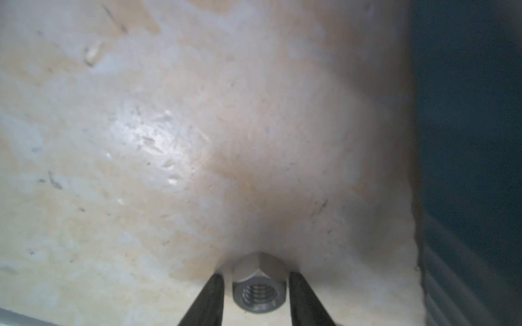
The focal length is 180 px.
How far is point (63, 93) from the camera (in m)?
0.06
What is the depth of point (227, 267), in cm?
9.1
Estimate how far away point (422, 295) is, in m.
0.10
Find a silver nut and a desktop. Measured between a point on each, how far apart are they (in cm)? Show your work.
Silver nut: at (256, 293), depth ≈ 9.0 cm
Desktop: at (183, 155), depth ≈ 6.8 cm
Difference across the image ≈ 6.7 cm
Depth difference = 9.0 - 6.8 = 2.2 cm
Distance = sqrt(difference across the image^2 + depth difference^2) = sqrt(6.7^2 + 2.2^2) = 7.1 cm
